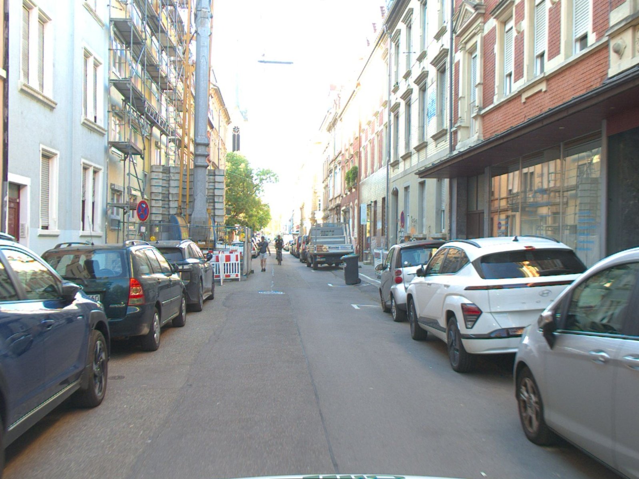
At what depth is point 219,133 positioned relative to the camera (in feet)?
219

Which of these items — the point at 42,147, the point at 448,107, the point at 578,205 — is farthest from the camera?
the point at 448,107

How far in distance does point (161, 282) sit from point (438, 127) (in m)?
17.0

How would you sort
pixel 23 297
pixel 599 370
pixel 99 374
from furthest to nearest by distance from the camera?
1. pixel 99 374
2. pixel 23 297
3. pixel 599 370

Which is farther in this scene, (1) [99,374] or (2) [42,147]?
(2) [42,147]

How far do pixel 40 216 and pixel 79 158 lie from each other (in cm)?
321

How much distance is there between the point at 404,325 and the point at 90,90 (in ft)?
45.1

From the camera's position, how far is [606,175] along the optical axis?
10827 mm

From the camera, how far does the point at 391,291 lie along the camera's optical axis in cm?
1401

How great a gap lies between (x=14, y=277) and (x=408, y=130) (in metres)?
26.6

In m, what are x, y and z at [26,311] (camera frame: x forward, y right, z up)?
(4.30, -1.95, -0.45)

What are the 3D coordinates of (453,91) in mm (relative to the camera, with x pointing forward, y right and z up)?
(21712, 4528, 4768)

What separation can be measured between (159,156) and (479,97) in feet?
63.9

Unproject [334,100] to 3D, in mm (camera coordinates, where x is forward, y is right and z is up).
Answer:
(65841, 1569, 13518)

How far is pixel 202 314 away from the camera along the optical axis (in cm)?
1329

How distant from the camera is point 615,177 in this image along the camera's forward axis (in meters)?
11.0

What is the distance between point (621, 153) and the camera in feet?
35.8

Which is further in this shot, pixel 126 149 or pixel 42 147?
pixel 126 149

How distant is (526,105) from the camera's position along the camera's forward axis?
15.5 metres

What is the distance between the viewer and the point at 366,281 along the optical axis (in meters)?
23.9

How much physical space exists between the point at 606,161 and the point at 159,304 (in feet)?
25.0

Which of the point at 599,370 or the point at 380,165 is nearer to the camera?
the point at 599,370

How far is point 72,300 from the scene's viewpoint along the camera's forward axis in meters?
5.38
